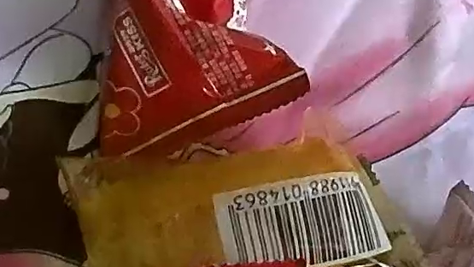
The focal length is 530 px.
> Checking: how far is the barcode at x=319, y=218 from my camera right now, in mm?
134 millimeters, roughly.
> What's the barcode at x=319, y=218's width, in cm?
Approximately 2.2 centimeters.
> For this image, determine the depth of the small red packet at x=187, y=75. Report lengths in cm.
About 15.2 centimeters.
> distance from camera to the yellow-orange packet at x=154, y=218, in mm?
Estimated at 131 millimeters.
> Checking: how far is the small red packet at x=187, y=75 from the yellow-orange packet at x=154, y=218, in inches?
The distance is about 1.8 inches.
